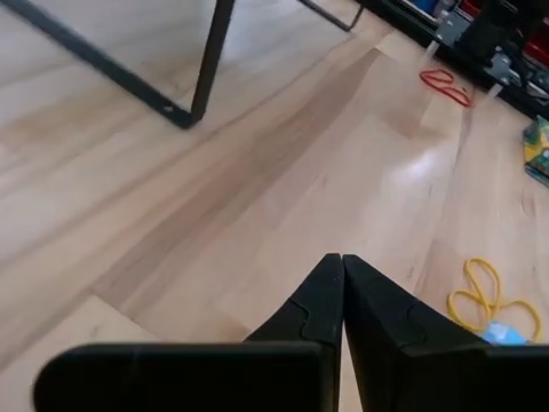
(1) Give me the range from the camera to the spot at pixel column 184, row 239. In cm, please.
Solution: 18.5 centimetres
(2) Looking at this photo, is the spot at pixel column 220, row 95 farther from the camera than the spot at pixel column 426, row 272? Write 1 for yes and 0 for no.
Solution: 1
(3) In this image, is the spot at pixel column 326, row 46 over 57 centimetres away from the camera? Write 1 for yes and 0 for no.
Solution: 0
